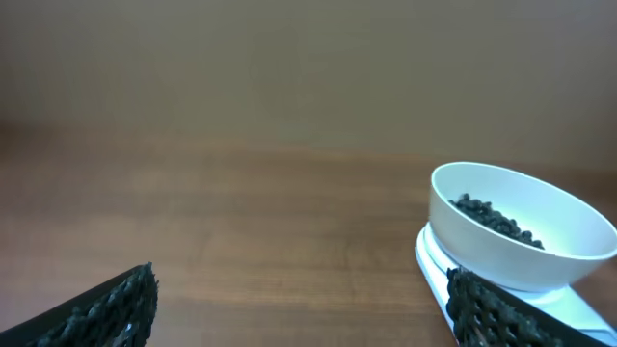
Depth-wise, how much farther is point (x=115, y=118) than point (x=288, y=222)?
about 0.175 metres
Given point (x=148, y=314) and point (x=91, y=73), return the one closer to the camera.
point (x=148, y=314)
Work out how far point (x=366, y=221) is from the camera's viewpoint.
about 0.430 metres
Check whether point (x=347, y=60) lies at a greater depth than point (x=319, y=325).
yes
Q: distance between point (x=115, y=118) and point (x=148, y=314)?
about 0.604 metres
